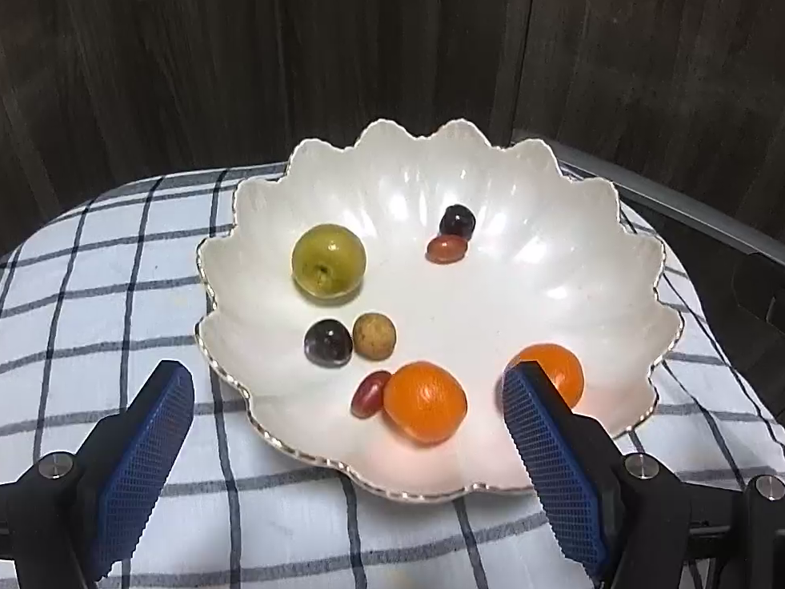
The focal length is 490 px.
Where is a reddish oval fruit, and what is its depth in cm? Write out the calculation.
Position in the image: (370, 394)
Opposite edges: (362, 419), (375, 372)
Apparent span = sqrt((375 - 362)^2 + (419 - 372)^2) = 49 px
Physical span ≈ 2.7 cm
Distance = focal length * physical span / apparent span = 490 * 2.7 / 49 = 27.0 cm
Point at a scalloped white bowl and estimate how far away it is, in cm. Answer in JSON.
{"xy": [609, 270], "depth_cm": 29.9}
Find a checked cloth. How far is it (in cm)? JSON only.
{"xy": [274, 533], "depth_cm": 21.8}
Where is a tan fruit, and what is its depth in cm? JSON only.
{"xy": [375, 337], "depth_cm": 28.1}
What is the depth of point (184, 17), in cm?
56.5
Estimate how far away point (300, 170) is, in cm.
35.0
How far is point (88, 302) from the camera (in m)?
0.33
